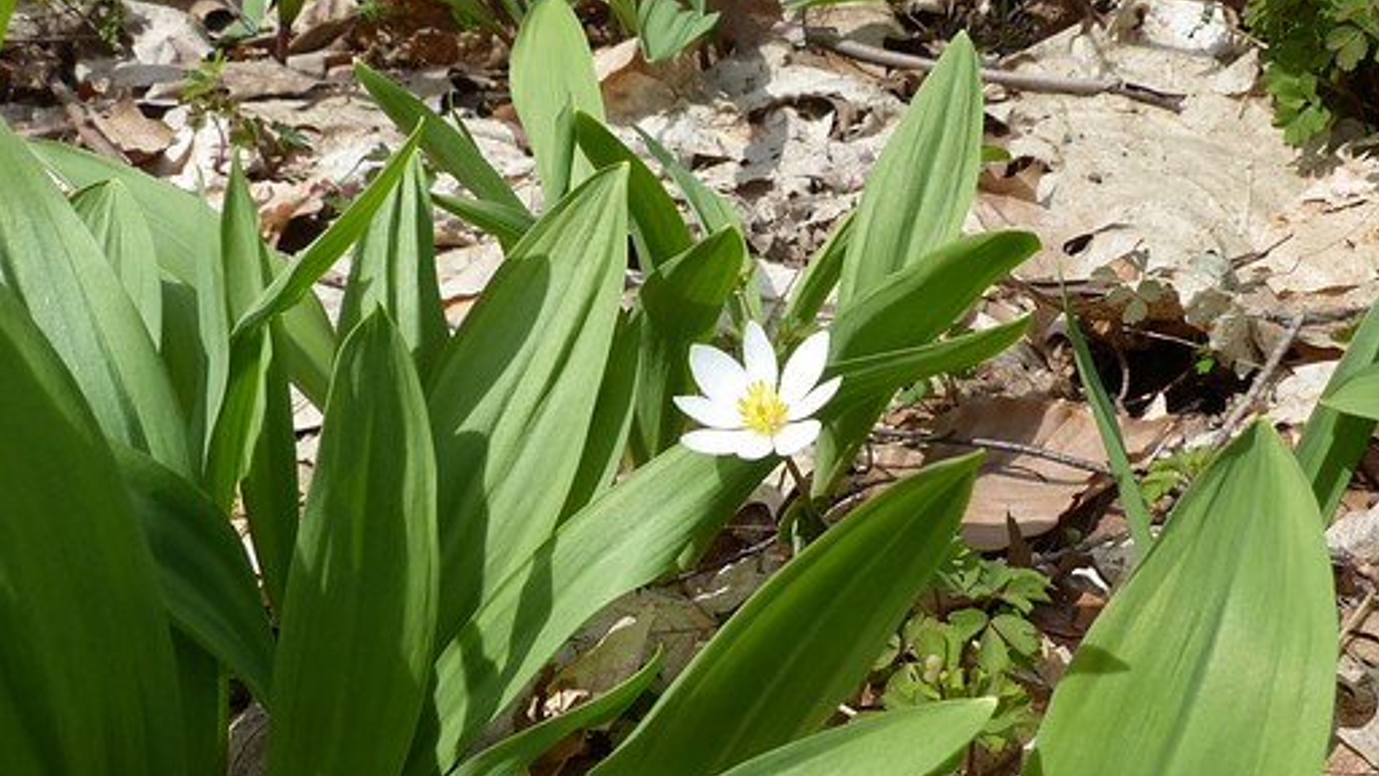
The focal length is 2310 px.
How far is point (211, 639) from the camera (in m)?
0.504
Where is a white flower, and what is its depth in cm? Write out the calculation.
Pixel: (758, 397)
Edge pixels: (682, 437), (836, 378)
Size in the image = √((836 - 682)² + (437 - 378)²) = 165 px
Actual size ≈ 3.8 cm
Distance = focal length × actual size / size in the image = 2310 × 3.8 / 165 = 53.2 cm
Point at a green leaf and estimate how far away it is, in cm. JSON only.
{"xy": [346, 648], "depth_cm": 48.9}
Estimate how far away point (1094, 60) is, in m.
0.920
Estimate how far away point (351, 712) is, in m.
0.489
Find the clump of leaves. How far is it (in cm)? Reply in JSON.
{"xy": [970, 648], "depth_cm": 59.4}
